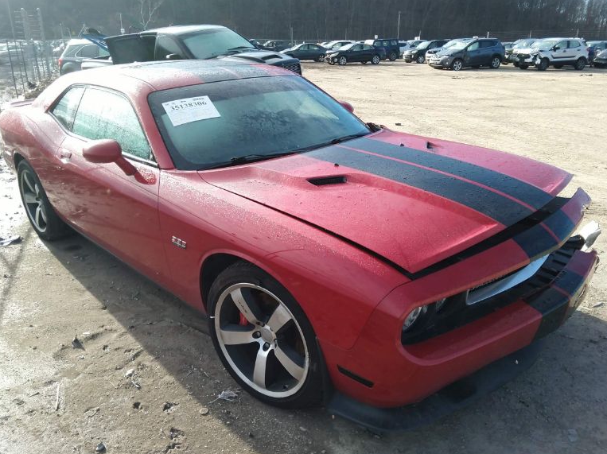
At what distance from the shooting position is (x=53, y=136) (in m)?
3.63

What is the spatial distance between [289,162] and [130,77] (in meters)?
1.37

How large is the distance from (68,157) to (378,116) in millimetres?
7778

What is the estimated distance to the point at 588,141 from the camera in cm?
773

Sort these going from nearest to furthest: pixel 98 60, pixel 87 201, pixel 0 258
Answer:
pixel 87 201, pixel 0 258, pixel 98 60

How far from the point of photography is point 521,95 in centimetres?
1393

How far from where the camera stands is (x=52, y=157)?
11.7 feet

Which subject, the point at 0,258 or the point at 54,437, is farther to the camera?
the point at 0,258

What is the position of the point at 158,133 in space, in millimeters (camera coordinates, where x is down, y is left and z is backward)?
(-549, 853, -2738)

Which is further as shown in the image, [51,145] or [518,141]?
[518,141]

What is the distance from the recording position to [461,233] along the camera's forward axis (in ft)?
6.36

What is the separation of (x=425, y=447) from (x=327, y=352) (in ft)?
2.19

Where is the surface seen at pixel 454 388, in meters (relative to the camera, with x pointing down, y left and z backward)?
(0.70, -0.66, -2.02)

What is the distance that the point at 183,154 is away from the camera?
2667mm

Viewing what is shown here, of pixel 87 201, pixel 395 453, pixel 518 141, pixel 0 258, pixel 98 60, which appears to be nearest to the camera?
pixel 395 453

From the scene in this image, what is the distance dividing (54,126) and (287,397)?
2899 millimetres

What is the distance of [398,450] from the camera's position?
207cm

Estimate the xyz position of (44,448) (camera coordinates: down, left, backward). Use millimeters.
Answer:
(1014, 1190, -2151)

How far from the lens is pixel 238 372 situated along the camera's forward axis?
242 cm

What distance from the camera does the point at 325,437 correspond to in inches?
84.3

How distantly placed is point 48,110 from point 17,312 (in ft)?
5.60

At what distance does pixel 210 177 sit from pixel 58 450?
1.47 meters

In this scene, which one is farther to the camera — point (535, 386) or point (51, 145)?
point (51, 145)
